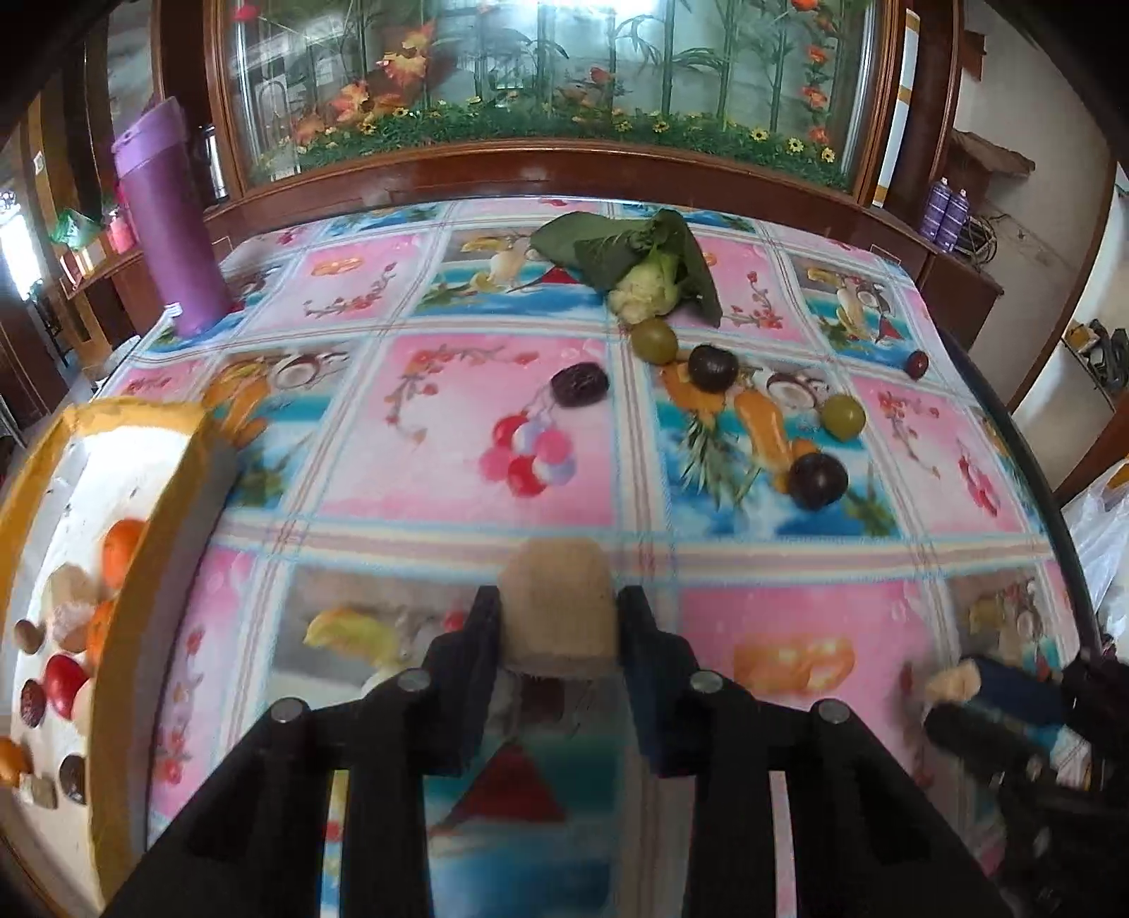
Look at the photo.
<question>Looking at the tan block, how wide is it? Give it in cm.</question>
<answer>My estimate is 2.8 cm.</answer>
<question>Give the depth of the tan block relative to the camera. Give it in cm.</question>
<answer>10.0 cm from the camera.</answer>
